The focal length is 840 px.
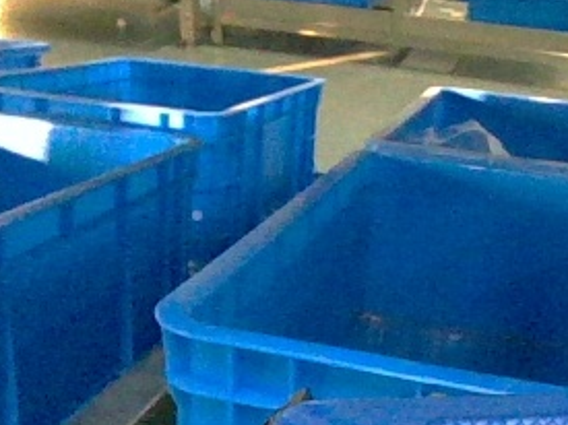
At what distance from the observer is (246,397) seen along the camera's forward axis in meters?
0.35

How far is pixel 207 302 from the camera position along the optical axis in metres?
0.40

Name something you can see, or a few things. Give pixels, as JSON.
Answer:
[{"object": "blue bin", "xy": [540, 306]}]

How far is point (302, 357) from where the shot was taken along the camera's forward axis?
0.34 m

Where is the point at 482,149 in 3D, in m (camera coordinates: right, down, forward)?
(0.223, -0.072, 0.928)

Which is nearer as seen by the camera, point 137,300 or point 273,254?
point 273,254

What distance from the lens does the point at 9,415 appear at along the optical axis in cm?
51.3

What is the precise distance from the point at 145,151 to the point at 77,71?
475 millimetres

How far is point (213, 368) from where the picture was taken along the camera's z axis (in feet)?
1.17

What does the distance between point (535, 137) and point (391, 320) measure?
0.50 meters

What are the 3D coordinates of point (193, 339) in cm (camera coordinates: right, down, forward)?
(-3.6, 5.2, 35.1)

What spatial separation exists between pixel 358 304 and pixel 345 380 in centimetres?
42.2

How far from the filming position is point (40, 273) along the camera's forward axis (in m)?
0.53

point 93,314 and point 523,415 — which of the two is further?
point 93,314

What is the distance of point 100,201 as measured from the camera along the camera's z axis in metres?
0.60

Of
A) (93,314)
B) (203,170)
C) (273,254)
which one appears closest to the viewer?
(273,254)

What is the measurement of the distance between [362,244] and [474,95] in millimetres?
511

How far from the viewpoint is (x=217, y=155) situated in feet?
2.91
